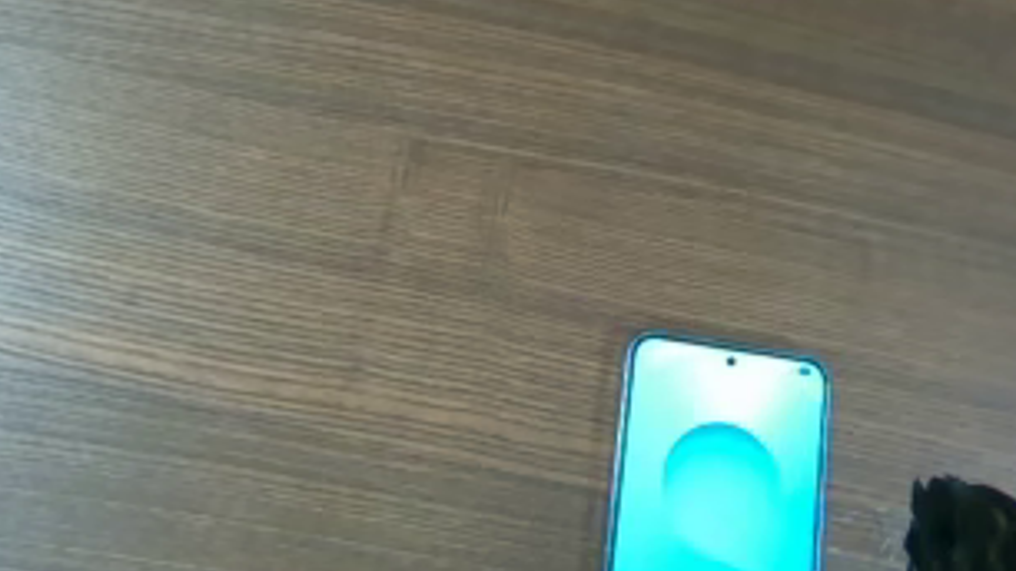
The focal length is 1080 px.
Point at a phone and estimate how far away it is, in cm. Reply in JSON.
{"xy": [718, 469], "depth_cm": 35.4}
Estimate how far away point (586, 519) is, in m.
0.353
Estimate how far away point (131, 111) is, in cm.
36.8
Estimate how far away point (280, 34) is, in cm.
38.1
